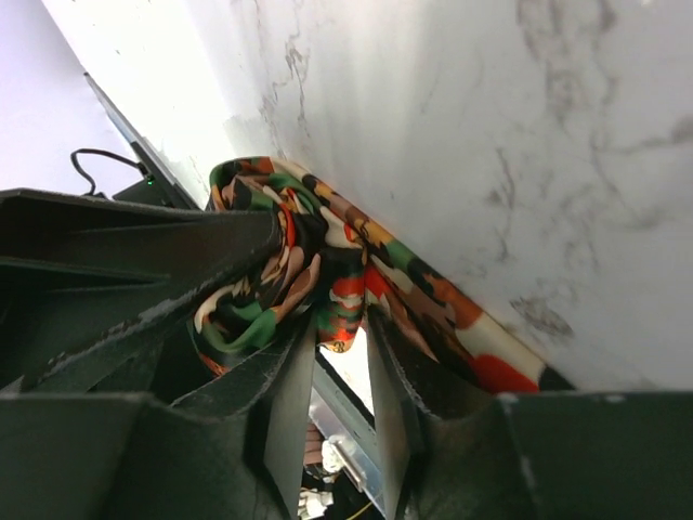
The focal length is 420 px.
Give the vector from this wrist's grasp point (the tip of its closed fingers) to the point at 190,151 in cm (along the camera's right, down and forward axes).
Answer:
(-10.5, -9.7, 14.4)

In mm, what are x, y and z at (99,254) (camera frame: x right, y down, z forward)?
(-74, -2, 127)

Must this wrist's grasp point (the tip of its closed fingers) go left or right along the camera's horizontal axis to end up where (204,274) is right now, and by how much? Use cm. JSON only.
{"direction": "left", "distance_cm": 3.8}

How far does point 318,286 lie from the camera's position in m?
0.132

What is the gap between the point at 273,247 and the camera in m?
0.125

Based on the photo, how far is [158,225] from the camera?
132 millimetres

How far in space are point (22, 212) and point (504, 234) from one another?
133 millimetres

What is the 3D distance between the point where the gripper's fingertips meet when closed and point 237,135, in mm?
90

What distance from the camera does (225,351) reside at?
111 mm

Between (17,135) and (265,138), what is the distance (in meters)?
0.752

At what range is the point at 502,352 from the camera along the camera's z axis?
0.095 meters

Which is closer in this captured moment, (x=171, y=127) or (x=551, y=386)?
(x=551, y=386)

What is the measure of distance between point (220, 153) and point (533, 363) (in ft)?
0.614

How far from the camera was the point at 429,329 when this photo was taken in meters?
0.116

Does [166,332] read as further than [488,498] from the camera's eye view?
Yes

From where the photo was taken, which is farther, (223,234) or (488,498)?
(223,234)

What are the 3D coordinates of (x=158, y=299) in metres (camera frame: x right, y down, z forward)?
(-0.051, 0.011, 0.116)

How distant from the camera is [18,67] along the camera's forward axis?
63.2cm

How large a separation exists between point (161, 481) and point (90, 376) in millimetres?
85

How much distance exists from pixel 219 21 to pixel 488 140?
9.9cm

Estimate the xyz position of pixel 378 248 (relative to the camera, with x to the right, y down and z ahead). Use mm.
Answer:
(9, -3, 118)

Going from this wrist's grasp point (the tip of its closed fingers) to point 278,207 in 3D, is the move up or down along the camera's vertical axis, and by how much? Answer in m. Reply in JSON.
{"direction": "up", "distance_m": 0.037}

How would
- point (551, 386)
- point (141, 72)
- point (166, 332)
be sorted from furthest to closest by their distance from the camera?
point (141, 72)
point (166, 332)
point (551, 386)

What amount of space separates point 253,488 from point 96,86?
0.735 meters

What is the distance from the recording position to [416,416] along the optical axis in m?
0.061

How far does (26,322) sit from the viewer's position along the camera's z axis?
0.115m

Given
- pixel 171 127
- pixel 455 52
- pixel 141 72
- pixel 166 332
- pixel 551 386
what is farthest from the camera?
pixel 171 127
